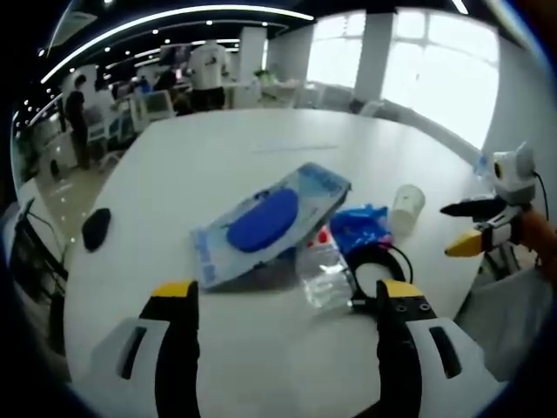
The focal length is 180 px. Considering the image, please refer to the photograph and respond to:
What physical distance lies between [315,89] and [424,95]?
178.4 centimetres

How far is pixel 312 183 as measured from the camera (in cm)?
23.1

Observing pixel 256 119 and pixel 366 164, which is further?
pixel 256 119

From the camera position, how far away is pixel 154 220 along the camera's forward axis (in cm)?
26.0

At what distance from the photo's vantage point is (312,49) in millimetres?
3250

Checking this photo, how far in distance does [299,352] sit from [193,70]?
277.6cm

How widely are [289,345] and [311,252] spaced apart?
10.7cm

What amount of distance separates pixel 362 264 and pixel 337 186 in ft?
0.413

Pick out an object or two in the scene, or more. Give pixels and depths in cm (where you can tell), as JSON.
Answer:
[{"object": "crumpled blue wrapper", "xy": [359, 225], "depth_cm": 28.1}, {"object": "blue oval insert", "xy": [265, 219], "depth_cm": 22.4}, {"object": "coiled black cable", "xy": [379, 261]}, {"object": "clear plastic bag", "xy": [324, 272]}, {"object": "tipped paper cup", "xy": [406, 205], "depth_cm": 27.9}]

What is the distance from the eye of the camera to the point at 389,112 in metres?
2.181

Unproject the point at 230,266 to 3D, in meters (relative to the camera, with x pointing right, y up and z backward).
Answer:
(-0.064, -0.071, -0.200)

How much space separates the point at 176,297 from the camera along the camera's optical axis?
0.074m

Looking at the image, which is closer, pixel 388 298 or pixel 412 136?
pixel 388 298

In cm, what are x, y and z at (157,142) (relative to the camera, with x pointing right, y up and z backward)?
(-46.4, 22.3, -52.3)

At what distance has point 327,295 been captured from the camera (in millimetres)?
200

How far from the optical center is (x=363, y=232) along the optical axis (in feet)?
0.919

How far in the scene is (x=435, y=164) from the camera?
69.2 cm

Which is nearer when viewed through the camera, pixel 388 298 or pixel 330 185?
pixel 388 298
